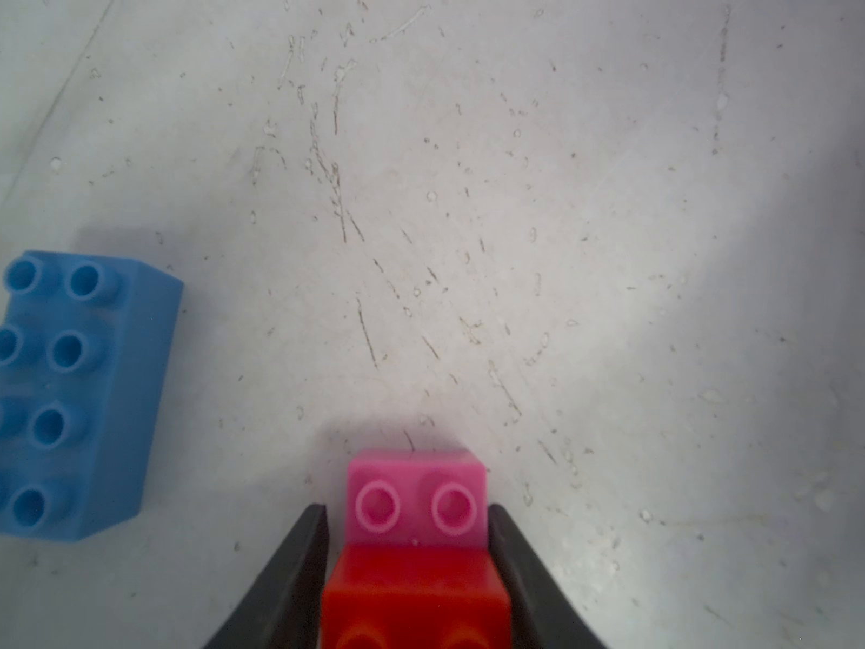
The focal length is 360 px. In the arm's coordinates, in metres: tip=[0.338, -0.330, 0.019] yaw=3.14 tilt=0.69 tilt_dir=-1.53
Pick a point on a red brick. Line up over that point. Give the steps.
Red brick: pixel (416, 589)
Where the gripper would land: (409, 526)
Gap right in the image: about 0.002 m
Gap up in the image: about -0.004 m
Image right, in the arm's axes = (cos(yaw), sin(yaw)) = (cos(3.14), sin(3.14)) = (-1.000, 0.002)
Image up, in the arm's axes = (-sin(yaw), cos(yaw)) = (-0.002, -1.000)
Move = gap right * image right + gap up * image up = 0.002 * (-1.000, 0.002) + (-0.004) * (-0.002, -1.000) = (-0.002, 0.004) m
Goal = tip + move = (0.338, -0.330) + (-0.002, 0.004) = (0.336, -0.326) m
Distance to move = sqrt((-0.002)^2 + 0.004^2) = 0.004 m
Lined up already (within 0.02 m)? 0.004 < 0.02, so yes
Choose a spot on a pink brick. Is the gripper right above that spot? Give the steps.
Pink brick: pixel (416, 495)
Where the gripper would land: (409, 526)
Gap right in the image: about 0.002 m
Gap up in the image: about 0.009 m
Image right, in the arm's axes = (cos(yaw), sin(yaw)) = (cos(3.14), sin(3.14)) = (-1.000, 0.002)
Image up, in the arm's axes = (-sin(yaw), cos(yaw)) = (-0.002, -1.000)
Move = gap right * image right + gap up * image up = 0.002 * (-1.000, 0.002) + 0.009 * (-0.002, -1.000) = (-0.002, -0.009) m
Goal = tip + move = (0.338, -0.330) + (-0.002, -0.009) = (0.336, -0.339) m
Distance to move = sqrt((-0.002)^2 + (-0.009)^2) = 0.009 m
Lined up (within 0.02 m)? 0.009 < 0.02, so yes
